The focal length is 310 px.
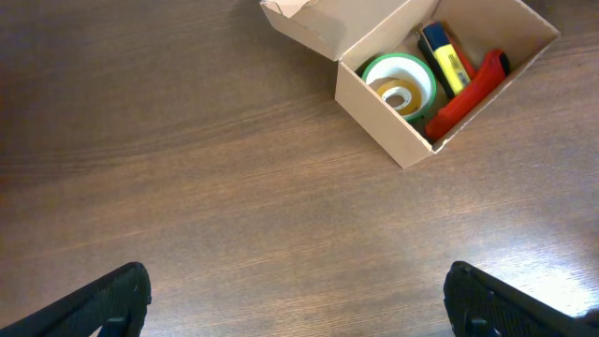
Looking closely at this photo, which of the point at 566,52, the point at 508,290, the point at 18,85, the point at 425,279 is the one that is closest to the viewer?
the point at 508,290

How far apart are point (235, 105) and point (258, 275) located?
235 millimetres

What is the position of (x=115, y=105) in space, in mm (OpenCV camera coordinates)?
(-274, -95, 446)

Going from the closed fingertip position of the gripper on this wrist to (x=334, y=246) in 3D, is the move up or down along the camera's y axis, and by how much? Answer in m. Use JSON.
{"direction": "down", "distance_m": 0.065}

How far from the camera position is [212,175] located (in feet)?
1.365

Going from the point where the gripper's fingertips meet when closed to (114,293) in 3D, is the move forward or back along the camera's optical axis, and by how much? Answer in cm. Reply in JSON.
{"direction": "back", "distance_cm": 1.7}

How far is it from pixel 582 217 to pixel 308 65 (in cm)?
40.5

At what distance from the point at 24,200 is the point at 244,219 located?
31.9 cm

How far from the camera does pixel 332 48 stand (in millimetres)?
328

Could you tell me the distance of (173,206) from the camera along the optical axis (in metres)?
0.411

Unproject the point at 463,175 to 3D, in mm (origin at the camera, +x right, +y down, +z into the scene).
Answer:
(213, 8, 394)

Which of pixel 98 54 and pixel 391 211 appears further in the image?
pixel 98 54

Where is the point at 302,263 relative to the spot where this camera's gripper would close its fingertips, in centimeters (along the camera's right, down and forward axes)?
(0.4, 8.6, 29.2)

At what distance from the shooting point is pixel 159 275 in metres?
0.396

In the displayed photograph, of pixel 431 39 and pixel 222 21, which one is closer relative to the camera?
pixel 431 39

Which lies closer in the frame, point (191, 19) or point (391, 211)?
point (391, 211)

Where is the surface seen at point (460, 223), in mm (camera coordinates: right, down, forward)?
(203, 69, 383)

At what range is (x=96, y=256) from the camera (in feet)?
1.329

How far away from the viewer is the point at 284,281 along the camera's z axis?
1.263 ft

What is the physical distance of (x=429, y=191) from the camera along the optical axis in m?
0.393

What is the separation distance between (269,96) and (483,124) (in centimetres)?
29.4

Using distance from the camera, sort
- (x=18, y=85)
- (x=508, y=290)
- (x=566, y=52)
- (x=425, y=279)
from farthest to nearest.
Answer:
(x=18, y=85)
(x=566, y=52)
(x=425, y=279)
(x=508, y=290)

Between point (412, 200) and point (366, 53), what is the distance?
194 millimetres

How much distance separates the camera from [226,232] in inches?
15.77

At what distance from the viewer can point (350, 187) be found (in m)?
0.401

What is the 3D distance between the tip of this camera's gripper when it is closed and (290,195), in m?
0.309

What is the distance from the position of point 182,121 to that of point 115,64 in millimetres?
147
